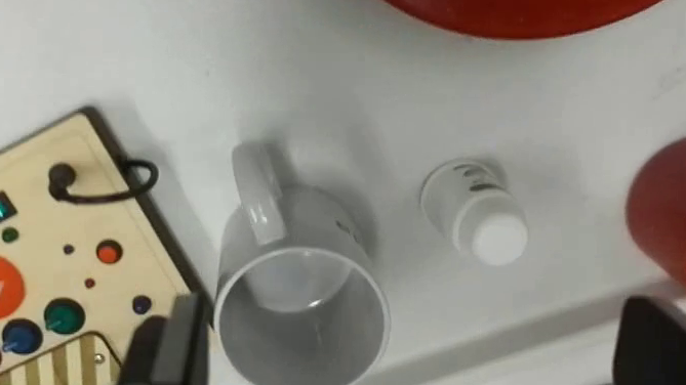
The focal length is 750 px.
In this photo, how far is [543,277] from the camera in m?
0.460

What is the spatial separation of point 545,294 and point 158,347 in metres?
0.369

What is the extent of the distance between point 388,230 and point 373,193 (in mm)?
25

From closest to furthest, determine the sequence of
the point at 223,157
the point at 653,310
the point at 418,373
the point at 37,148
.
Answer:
the point at 653,310 → the point at 37,148 → the point at 223,157 → the point at 418,373

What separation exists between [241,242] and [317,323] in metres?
0.084

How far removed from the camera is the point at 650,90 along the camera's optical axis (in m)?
0.433

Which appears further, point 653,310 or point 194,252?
point 194,252

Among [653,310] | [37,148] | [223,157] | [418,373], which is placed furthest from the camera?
[418,373]

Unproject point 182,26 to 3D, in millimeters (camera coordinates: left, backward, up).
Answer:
(85, -396, 88)

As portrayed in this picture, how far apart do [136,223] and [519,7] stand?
0.738 feet

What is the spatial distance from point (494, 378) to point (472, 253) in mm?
127

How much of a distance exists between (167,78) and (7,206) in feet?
0.358

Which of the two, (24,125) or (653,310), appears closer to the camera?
(653,310)

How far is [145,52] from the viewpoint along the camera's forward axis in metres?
0.397

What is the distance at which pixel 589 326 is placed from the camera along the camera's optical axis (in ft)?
1.496

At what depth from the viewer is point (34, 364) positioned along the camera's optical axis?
40.9cm

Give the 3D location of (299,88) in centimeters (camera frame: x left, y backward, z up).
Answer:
(2.4, -41.2, 5.6)

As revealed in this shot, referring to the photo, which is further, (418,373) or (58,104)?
(418,373)

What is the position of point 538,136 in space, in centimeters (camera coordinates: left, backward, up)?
(-10.8, -43.4, 3.1)

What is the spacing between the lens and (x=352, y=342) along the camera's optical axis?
14.94 inches

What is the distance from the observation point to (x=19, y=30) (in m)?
0.386

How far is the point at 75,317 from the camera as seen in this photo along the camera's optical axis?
1.320 feet

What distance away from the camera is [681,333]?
14.7 cm
